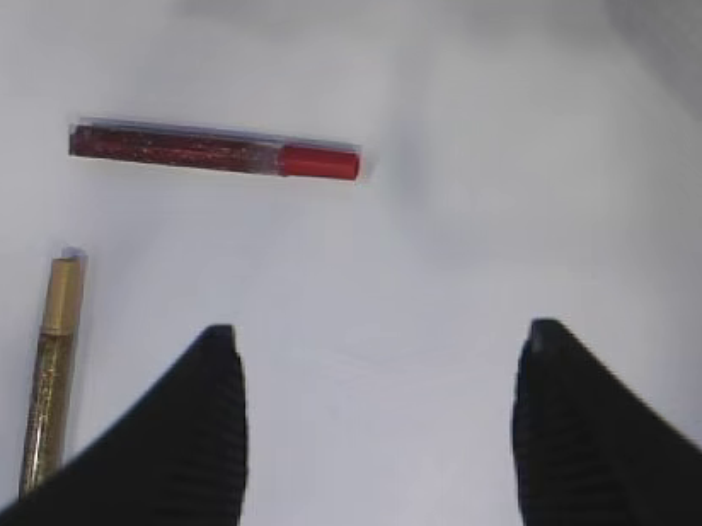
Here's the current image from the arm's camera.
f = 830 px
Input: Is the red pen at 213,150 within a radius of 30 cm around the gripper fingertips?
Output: yes
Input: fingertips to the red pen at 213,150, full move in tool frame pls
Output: left 6.6 cm, down 6.7 cm and forward 23.2 cm
